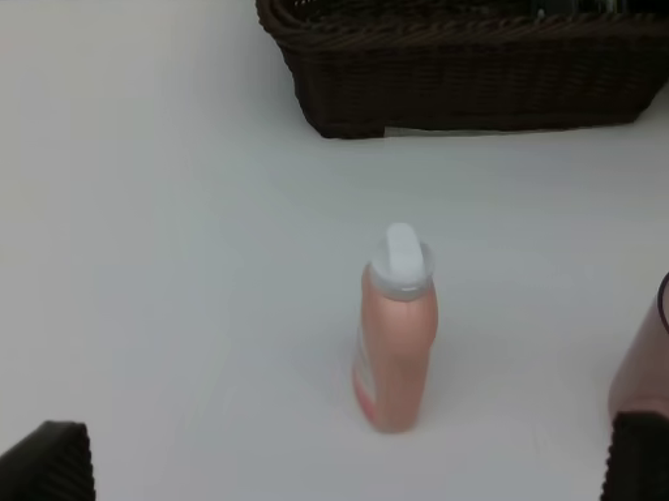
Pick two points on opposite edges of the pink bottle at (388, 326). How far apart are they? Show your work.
Real size: about 3.5 cm
Edges: (360, 324), (435, 331)
Apparent size = sqrt((435 - 360)^2 + (331 - 324)^2) = 75 px
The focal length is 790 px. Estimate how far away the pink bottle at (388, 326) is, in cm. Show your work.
Distance from the camera = focal length * real size / apparent size = 790 * 3.5 / 75 = 36.9 cm
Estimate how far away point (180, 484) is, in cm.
38.2
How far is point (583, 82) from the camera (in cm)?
50.0
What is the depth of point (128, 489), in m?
0.380
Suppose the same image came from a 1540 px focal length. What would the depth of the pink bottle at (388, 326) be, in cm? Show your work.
Distance from the camera = focal length * real size / apparent size = 1540 * 3.5 / 75 = 71.9 cm
